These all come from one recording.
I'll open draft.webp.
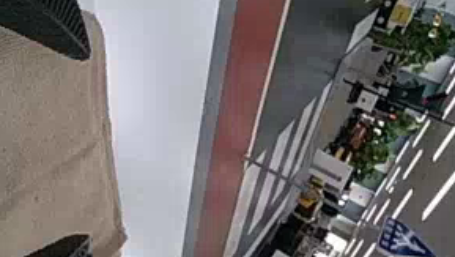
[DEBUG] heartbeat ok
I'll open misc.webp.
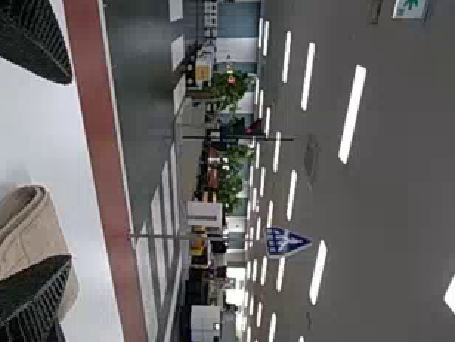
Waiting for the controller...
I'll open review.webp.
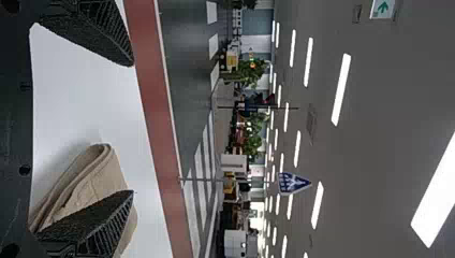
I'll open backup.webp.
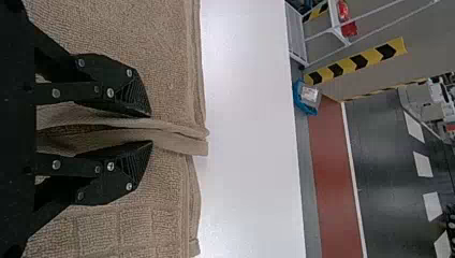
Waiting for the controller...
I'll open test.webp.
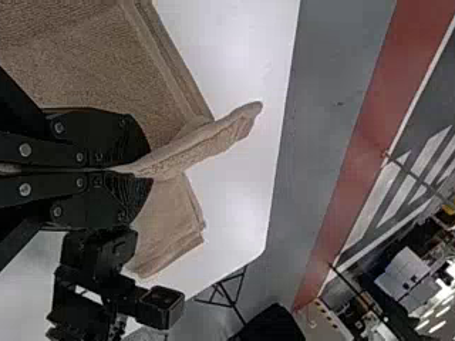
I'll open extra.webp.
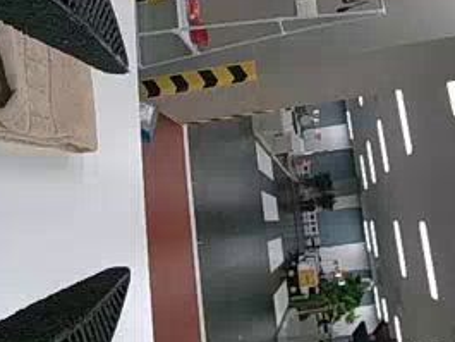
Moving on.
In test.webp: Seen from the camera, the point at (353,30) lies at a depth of 1.81 m.
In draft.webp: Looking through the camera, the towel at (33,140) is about 0.30 m away.
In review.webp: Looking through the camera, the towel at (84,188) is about 0.31 m away.
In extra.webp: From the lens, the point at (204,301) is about 3.32 m away.
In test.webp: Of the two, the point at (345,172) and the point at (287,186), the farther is the point at (345,172).
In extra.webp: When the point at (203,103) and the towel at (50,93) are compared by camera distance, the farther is the point at (203,103).
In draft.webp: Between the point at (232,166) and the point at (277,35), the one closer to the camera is the point at (277,35).
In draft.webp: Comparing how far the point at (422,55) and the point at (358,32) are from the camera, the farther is the point at (422,55).
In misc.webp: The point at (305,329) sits 6.03 m from the camera.
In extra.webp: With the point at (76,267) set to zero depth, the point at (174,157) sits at 2.70 m.
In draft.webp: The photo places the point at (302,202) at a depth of 8.66 m.
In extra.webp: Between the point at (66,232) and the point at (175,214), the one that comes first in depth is the point at (66,232).
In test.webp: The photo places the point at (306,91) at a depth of 1.95 m.
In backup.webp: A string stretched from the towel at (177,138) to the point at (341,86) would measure 2.37 m.
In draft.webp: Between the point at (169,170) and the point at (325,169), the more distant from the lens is the point at (325,169).
